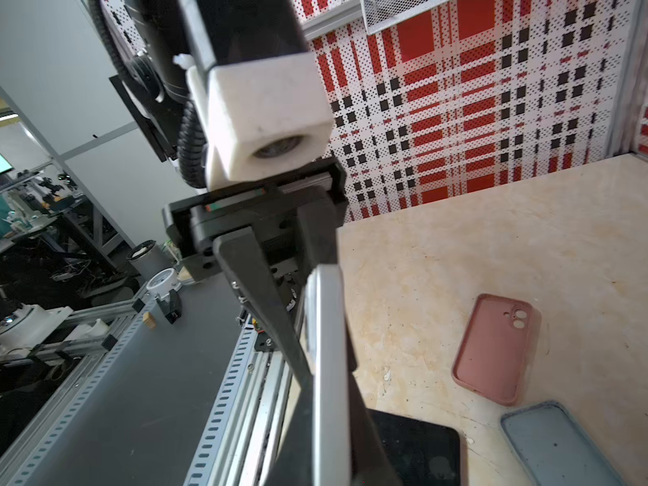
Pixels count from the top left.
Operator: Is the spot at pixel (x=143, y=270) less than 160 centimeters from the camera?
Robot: yes
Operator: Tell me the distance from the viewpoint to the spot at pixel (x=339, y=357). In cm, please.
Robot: 6.8
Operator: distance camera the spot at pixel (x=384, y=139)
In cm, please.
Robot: 67.9
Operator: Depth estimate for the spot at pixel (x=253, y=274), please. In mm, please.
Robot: 130
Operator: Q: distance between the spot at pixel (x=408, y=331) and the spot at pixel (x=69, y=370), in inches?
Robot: 33.7
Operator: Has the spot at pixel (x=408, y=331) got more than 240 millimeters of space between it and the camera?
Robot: yes
